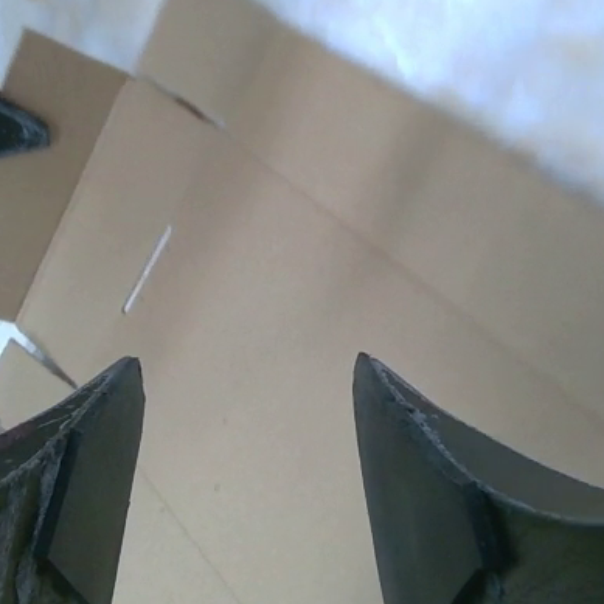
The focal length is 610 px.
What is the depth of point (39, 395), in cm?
38.1
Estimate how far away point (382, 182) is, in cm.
26.4
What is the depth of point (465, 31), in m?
0.25
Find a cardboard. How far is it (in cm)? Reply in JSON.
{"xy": [275, 218], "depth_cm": 29.6}
